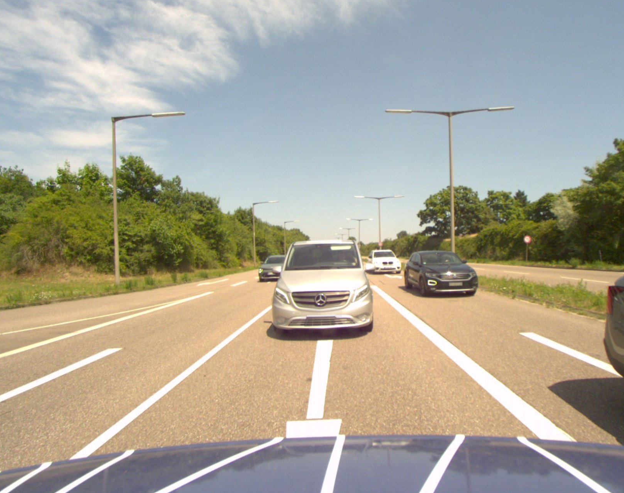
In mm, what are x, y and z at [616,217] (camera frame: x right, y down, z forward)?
(20983, -1997, 22513)

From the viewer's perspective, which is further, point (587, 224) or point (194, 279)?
point (587, 224)

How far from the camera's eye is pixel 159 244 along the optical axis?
27238mm

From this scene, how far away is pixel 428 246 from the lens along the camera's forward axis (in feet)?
230

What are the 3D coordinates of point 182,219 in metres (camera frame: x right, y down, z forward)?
(-11.49, -2.40, 33.27)

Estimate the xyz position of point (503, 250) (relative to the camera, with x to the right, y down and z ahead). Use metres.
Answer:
(22.13, 0.49, 38.49)

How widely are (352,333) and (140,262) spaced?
75.2ft

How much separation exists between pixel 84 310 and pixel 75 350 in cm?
668

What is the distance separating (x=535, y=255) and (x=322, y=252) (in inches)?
1197

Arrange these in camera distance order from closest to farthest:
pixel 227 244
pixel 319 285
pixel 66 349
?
pixel 319 285, pixel 66 349, pixel 227 244

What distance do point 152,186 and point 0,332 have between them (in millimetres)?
26400

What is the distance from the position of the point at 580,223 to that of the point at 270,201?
1351 inches

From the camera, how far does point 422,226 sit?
66.6 meters

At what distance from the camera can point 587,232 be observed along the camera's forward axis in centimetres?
2574

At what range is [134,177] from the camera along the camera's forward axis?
3241 cm

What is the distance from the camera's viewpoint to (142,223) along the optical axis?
92.2ft

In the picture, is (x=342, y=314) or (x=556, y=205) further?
(x=556, y=205)

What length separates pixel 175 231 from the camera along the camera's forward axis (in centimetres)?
2858

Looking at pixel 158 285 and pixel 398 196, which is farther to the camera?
pixel 398 196

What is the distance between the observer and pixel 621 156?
22060 mm

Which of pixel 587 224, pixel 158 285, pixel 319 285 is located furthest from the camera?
pixel 587 224

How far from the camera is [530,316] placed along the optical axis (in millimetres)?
8054

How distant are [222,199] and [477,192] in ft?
145
